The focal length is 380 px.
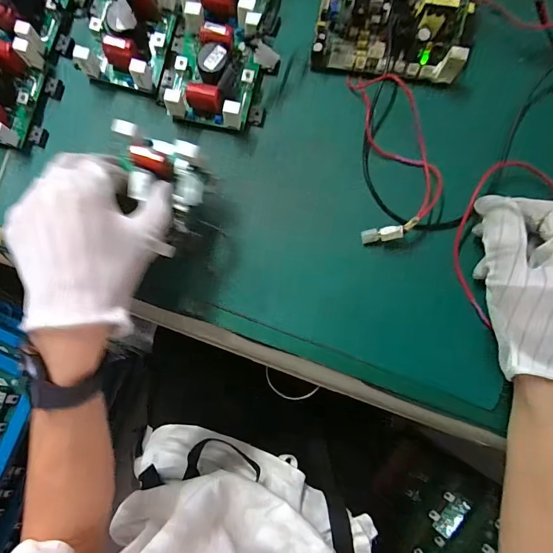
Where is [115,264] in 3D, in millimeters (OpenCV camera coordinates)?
(-105, -7, 233)

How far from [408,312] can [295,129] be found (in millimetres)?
195

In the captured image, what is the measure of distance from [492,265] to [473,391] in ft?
0.381

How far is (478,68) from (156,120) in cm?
28.6

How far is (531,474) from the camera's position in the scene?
306 mm

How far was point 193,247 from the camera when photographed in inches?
13.12

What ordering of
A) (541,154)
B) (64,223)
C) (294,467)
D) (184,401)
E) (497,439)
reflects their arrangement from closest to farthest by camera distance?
(64,223), (497,439), (541,154), (294,467), (184,401)

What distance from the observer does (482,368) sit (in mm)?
345

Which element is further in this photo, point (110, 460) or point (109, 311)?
point (110, 460)

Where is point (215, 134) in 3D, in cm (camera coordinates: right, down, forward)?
(-6.0, -12.6, 36.4)

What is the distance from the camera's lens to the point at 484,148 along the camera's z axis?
0.373 m

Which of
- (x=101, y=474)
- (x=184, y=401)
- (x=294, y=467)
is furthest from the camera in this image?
(x=184, y=401)

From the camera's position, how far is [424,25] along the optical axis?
0.359 meters

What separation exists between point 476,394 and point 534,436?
5.0 centimetres

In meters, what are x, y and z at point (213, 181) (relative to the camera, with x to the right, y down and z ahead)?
(-0.055, -0.074, 0.317)

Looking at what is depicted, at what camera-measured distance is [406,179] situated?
36.1 centimetres

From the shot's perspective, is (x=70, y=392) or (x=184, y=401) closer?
(x=70, y=392)

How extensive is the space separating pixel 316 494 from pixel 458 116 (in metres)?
0.425

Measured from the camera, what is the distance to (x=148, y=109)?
36.7 cm

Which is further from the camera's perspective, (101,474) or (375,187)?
(375,187)

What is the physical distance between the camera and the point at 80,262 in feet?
0.712

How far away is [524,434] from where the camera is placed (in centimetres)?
31.3

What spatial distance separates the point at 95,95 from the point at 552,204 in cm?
38.7
